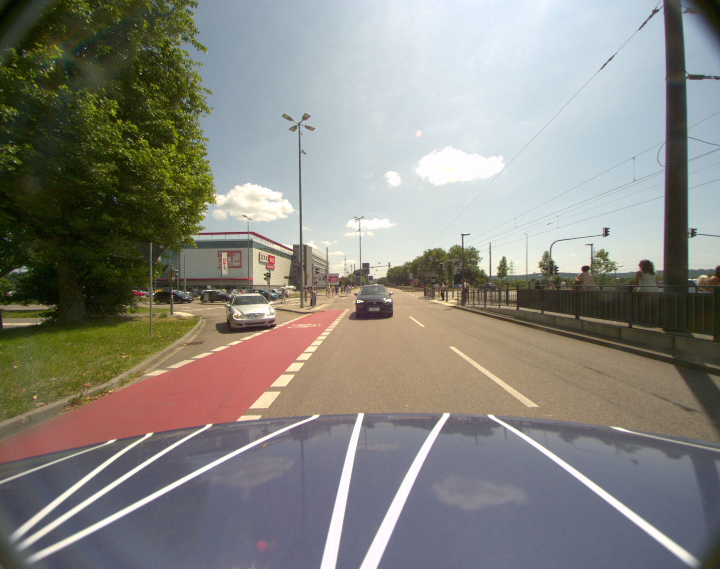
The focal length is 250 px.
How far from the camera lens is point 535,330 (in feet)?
26.4

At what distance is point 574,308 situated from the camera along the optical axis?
7263 mm

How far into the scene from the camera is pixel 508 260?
6304cm

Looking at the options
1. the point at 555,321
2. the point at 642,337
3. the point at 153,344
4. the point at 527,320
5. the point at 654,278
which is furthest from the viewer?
the point at 527,320

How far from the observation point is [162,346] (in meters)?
7.16

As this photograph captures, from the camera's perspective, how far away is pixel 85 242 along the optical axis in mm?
11266

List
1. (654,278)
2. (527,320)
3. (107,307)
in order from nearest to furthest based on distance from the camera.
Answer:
(654,278), (527,320), (107,307)

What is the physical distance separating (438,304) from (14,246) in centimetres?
3513

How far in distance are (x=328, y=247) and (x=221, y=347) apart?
203 ft

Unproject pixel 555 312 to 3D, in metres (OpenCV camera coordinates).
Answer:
(6.13, 0.81, 7.98)

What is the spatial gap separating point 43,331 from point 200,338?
6.87 metres

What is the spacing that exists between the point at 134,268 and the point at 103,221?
2.98 m

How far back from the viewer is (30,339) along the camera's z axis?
8.43 metres

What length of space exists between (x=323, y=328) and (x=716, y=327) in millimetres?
9733

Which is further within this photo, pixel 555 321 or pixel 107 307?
pixel 107 307

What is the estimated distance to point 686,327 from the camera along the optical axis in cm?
465

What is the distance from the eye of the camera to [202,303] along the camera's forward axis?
3121cm

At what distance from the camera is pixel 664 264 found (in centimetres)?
527

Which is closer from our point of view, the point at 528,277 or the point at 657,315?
the point at 657,315

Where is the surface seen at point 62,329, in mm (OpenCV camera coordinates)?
(-11910, 1689, 10063)

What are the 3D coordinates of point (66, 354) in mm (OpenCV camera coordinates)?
(-7003, 1579, 5998)

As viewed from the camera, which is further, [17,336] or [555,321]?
[17,336]

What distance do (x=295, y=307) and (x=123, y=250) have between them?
11.9 metres
